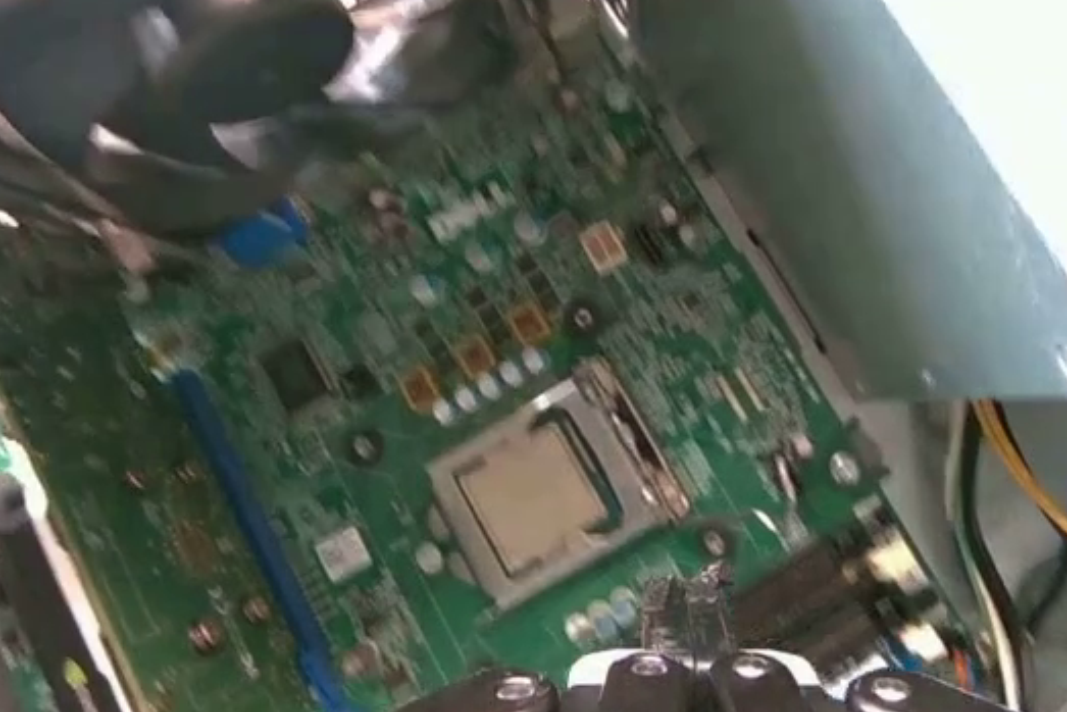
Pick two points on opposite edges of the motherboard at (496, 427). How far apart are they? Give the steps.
True span ≈ 18.5 cm
Endpoints: (77, 563), (791, 332)
Span in the image = √((791 - 77)² + (563 - 332)²) = 750 px
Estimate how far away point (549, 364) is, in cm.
23.9
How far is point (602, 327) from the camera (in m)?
0.242
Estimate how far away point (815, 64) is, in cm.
13.9
